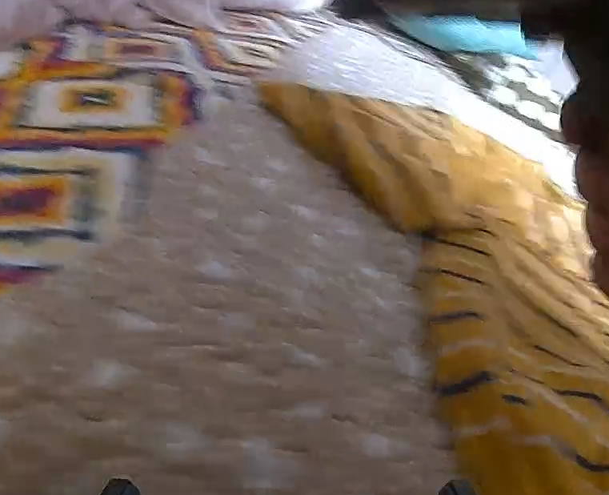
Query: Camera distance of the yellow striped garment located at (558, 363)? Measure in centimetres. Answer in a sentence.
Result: Along the camera's viewing axis, the yellow striped garment located at (558, 363) is 26.3 centimetres out.
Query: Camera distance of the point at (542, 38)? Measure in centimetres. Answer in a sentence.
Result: Along the camera's viewing axis, the point at (542, 38) is 13.4 centimetres out.
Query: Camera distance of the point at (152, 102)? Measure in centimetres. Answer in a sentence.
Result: Along the camera's viewing axis, the point at (152, 102) is 32.5 centimetres out.
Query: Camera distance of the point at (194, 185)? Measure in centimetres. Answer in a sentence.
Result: Along the camera's viewing axis, the point at (194, 185) is 25.9 centimetres out.
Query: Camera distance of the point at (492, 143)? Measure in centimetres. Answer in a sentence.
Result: Along the camera's viewing axis, the point at (492, 143) is 55.7 centimetres out.
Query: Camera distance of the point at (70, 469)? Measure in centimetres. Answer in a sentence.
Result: Along the camera's viewing axis, the point at (70, 469) is 11.5 centimetres out.
